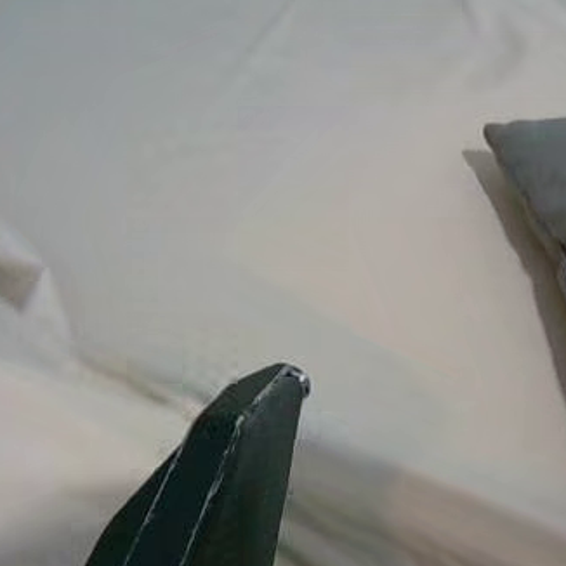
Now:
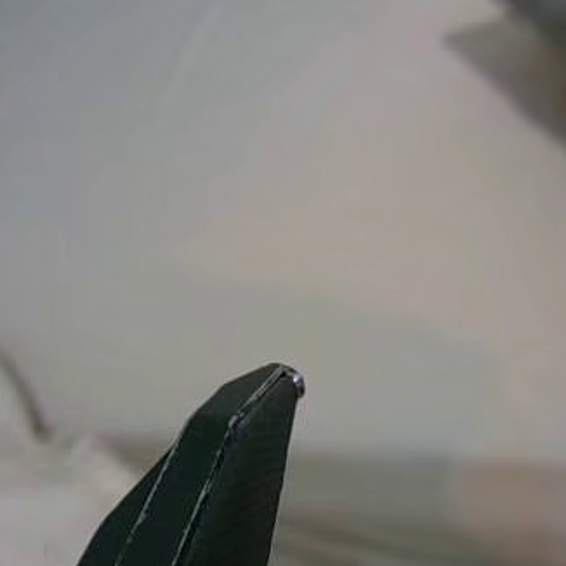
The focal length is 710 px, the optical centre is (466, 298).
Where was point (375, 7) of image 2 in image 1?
[402, 116]
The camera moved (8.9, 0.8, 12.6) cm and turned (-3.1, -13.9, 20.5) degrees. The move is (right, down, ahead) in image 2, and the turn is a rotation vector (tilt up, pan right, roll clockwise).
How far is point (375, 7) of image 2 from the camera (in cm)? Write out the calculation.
In image 1: (402, 116)
Lens distortion: small
Corrected for the turn = (402, 116) rotated by (3.1, 13.9, -20.5) degrees = (504, 80)
Shift in x = 504 - 375 = 129 px
Pixels from centre = 504 - 466 = 38 px
Depth = (focal length × move right - pixels from centre × move ahead) / shift = (710 × 8.9 - 38 × 12.6) / 129 = (6319 - 478.8) / 129 = 5840.2 / 129 = 45.3 cm
